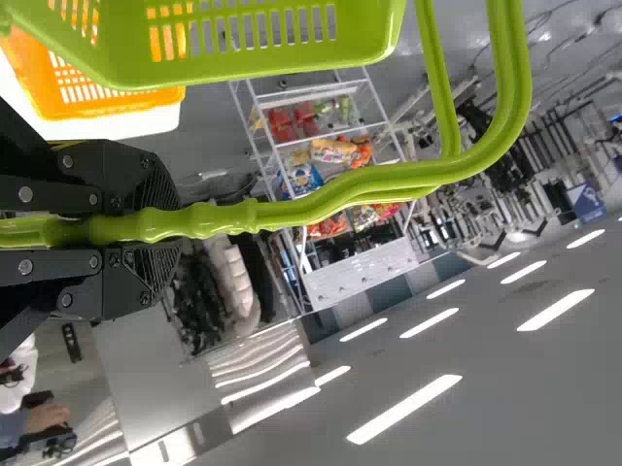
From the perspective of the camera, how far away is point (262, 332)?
3.966 meters

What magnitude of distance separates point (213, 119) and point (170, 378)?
273.2 cm

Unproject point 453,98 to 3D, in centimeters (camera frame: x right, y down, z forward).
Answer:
(143.3, -131.2, 380.2)

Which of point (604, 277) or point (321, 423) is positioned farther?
point (604, 277)

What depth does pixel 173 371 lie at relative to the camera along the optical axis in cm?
398.3

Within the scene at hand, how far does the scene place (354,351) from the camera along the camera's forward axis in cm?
658.0

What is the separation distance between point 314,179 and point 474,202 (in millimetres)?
2117

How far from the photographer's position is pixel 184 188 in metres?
3.672

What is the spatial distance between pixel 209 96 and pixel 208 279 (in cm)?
181.6

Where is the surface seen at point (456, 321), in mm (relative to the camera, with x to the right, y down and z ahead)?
(2261, 1435, 5889)

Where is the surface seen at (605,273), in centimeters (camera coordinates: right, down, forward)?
(404.8, 60.3, 517.1)

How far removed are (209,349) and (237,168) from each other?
1.734 meters

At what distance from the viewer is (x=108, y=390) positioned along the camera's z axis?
11.723 ft

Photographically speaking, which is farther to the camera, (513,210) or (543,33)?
(513,210)

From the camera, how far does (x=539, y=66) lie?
424.2cm

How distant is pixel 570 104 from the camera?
6.776 metres

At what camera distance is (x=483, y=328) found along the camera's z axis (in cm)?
498.1

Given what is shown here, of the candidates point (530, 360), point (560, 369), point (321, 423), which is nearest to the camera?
point (560, 369)

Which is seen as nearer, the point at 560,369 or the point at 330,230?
the point at 330,230

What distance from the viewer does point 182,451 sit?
3.610 meters

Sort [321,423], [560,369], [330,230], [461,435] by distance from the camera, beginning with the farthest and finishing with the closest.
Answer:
[321,423] → [560,369] → [461,435] → [330,230]

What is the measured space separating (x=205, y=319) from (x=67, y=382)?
4.570 feet

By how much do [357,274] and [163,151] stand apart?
1.823 metres
